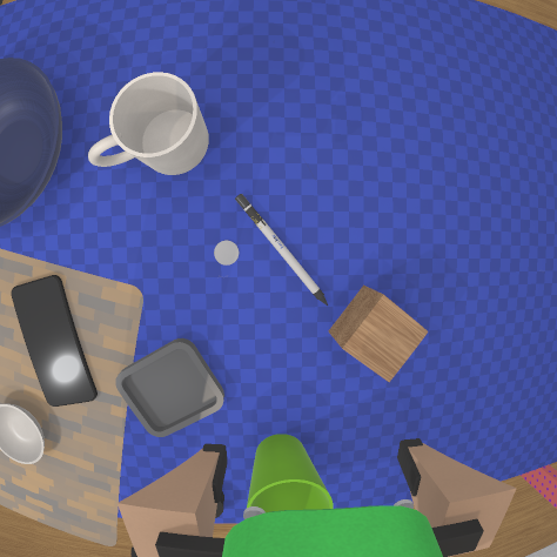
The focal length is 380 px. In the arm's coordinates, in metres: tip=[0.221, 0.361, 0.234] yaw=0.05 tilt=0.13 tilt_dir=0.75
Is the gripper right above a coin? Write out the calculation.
Coin: pixel (226, 253)
Spot straight below the gripper: (269, 308)
Gap right in the picture: about -0.042 m
Gap up in the picture: about 0.057 m
Picture right, in the arm's axes = (cos(yaw), sin(yaw)) = (cos(0.05), sin(0.05)) = (0.999, 0.050)
Picture up, in the arm's axes = (-sin(yaw), cos(yaw)) = (-0.050, 0.999)
Move = gap right * picture right + gap up * picture up = -0.042 * (0.999, 0.050) + 0.057 * (-0.050, 0.999) = (-0.045, 0.055) m
Goal = tip + move = (0.221, 0.361) + (-0.045, 0.055) = (0.176, 0.416) m
Length of the move = sqrt((-0.045)^2 + 0.055^2) = 0.071 m
Lined up (within 0.02 m)? 0.071 >= 0.02, so no
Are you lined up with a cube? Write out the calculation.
Cube: pixel (377, 333)
Spot straight below the gripper: (269, 308)
Gap right in the picture: about 0.093 m
Gap up in the picture: about -0.014 m
Picture right, in the arm's axes = (cos(yaw), sin(yaw)) = (cos(0.05), sin(0.05)) = (0.999, 0.050)
Picture up, in the arm's axes = (-sin(yaw), cos(yaw)) = (-0.050, 0.999)
Move = gap right * picture right + gap up * picture up = 0.093 * (0.999, 0.050) + (-0.014) * (-0.050, 0.999) = (0.094, -0.009) m
Goal = tip + move = (0.221, 0.361) + (0.094, -0.009) = (0.315, 0.352) m
Length of the move = sqrt(0.094^2 + (-0.009)^2) = 0.094 m
Lined up (within 0.02 m)? 0.094 >= 0.02, so no
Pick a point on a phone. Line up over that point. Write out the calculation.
Phone: pixel (53, 342)
Spot straight below the gripper: (269, 308)
Gap right in the picture: about -0.237 m
Gap up in the picture: about -0.033 m
Picture right, in the arm's axes = (cos(yaw), sin(yaw)) = (cos(0.05), sin(0.05)) = (0.999, 0.050)
Picture up, in the arm's axes = (-sin(yaw), cos(yaw)) = (-0.050, 0.999)
Move = gap right * picture right + gap up * picture up = -0.237 * (0.999, 0.050) + (-0.033) * (-0.050, 0.999) = (-0.235, -0.045) m
Goal = tip + move = (0.221, 0.361) + (-0.235, -0.045) = (-0.014, 0.316) m
Length of the move = sqrt((-0.235)^2 + (-0.045)^2) = 0.239 m
Lined up before moving (within 0.02 m)? 0.239 >= 0.02, so no
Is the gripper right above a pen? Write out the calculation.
Pen: pixel (281, 248)
Spot straight below the gripper: (269, 308)
Gap right in the picture: about 0.012 m
Gap up in the picture: about 0.060 m
Picture right, in the arm's axes = (cos(yaw), sin(yaw)) = (cos(0.05), sin(0.05)) = (0.999, 0.050)
Picture up, in the arm's axes = (-sin(yaw), cos(yaw)) = (-0.050, 0.999)
Move = gap right * picture right + gap up * picture up = 0.012 * (0.999, 0.050) + 0.060 * (-0.050, 0.999) = (0.009, 0.061) m
Goal = tip + move = (0.221, 0.361) + (0.009, 0.061) = (0.230, 0.422) m
Length of the move = sqrt(0.009^2 + 0.061^2) = 0.062 m
Lined up (within 0.02 m)? 0.062 >= 0.02, so no
